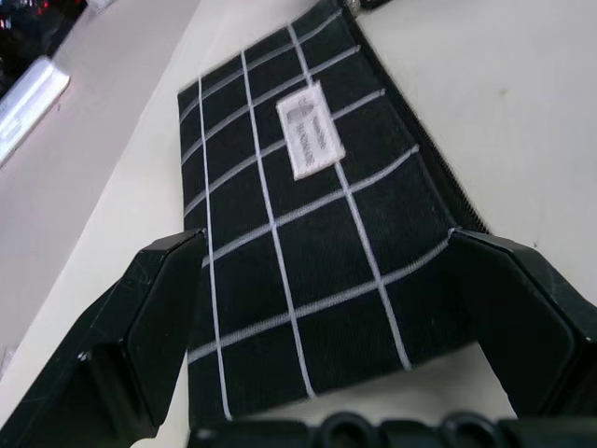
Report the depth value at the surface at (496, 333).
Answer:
8.0 centimeters
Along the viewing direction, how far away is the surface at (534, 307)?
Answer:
6.8 centimeters
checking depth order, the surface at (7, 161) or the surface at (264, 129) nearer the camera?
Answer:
The surface at (264, 129)
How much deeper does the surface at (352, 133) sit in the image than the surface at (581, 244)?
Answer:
4.4 centimeters
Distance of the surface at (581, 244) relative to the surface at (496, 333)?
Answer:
5.4 centimeters
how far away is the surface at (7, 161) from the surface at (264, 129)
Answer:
48.8 centimeters
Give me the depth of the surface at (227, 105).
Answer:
21.0 centimeters
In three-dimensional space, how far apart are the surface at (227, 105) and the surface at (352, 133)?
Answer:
9.1 centimeters
